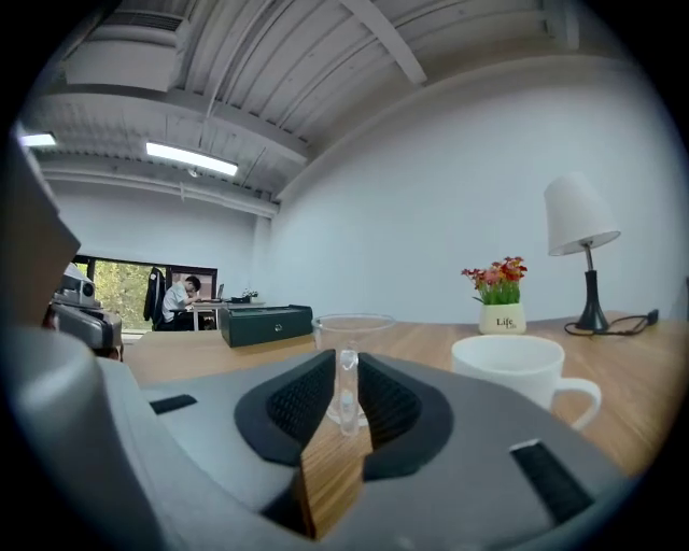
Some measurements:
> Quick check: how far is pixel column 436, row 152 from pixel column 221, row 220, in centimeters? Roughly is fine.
369 centimeters
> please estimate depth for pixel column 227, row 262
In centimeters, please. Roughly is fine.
287 centimeters
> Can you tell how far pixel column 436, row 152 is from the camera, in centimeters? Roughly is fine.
93 centimeters
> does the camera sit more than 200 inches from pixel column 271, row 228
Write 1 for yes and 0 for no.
0
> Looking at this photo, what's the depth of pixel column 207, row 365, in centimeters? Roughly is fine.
21 centimeters
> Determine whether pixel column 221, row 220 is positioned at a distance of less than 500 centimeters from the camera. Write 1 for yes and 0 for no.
1
